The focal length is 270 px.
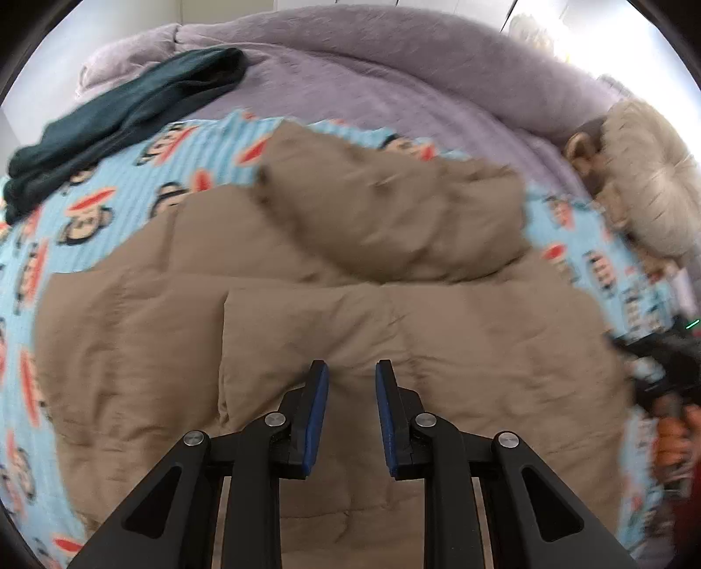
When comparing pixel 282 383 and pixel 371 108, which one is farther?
pixel 371 108

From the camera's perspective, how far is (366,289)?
15.7cm

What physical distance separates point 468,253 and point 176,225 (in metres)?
0.20

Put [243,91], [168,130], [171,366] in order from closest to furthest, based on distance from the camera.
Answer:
[171,366] < [168,130] < [243,91]

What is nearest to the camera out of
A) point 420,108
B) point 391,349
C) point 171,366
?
point 171,366

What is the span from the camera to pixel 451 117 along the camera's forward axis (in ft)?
1.16

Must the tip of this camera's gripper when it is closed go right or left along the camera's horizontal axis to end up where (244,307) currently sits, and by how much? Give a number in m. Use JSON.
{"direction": "left", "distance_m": 0.053}

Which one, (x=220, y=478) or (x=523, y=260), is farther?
(x=523, y=260)

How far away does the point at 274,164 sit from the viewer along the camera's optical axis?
0.533 feet

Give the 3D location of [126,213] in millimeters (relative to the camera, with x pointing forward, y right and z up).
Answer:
(176, -210, 79)

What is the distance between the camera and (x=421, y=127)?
318mm

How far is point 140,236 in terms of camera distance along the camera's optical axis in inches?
5.48

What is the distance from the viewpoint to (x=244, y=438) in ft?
0.21

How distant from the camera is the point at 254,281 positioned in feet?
0.46

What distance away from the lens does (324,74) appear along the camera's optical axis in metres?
0.34

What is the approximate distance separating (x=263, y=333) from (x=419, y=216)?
12.7 centimetres

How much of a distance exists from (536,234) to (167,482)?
0.40 metres

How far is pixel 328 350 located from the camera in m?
0.13

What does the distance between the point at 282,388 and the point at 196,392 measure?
1.75 inches

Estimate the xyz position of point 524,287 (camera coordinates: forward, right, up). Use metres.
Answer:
(0.193, 0.144, 0.009)

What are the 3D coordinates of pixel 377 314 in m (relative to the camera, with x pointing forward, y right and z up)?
(0.151, 0.014, -0.009)

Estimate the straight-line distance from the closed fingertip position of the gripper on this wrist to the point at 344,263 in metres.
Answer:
0.07

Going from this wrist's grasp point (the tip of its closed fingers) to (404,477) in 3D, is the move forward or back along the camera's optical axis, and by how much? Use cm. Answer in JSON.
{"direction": "back", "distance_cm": 6.7}

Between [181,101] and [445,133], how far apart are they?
38.7cm

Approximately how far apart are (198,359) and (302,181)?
12.2cm

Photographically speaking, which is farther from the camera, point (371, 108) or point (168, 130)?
point (371, 108)

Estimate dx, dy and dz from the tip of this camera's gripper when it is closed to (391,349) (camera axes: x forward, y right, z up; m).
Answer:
(0.010, 0.021, 0.007)
